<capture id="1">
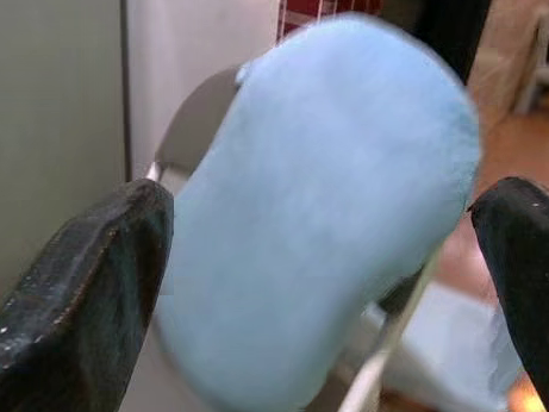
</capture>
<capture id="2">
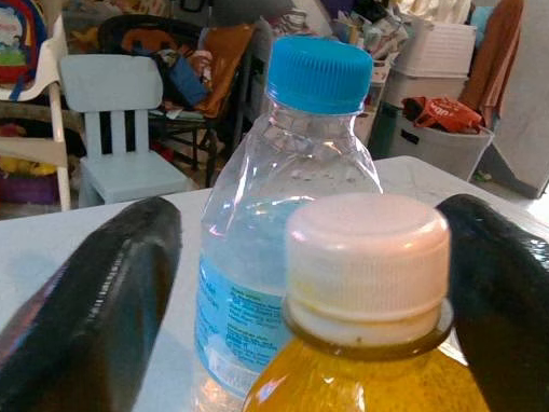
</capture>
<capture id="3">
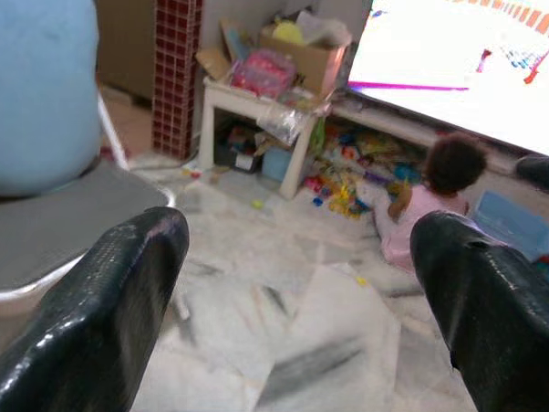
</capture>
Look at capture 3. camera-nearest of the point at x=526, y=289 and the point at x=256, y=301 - The point at x=526, y=289
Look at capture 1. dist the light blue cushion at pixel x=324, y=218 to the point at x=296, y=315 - 9.8 centimetres
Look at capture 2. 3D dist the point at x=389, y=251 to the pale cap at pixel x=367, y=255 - 0.4 centimetres
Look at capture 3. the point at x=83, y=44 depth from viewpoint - 77.3 centimetres
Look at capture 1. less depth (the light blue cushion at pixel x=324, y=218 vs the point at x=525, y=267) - The point at x=525, y=267
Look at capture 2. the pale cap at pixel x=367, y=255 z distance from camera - 6.9 centimetres
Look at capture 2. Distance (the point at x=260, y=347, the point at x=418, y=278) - 9.6 centimetres
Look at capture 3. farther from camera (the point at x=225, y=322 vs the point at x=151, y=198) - The point at x=225, y=322
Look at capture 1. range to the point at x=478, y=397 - 80.3 centimetres
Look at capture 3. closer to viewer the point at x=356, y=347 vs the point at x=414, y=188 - The point at x=356, y=347
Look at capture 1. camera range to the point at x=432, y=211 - 42.0 centimetres
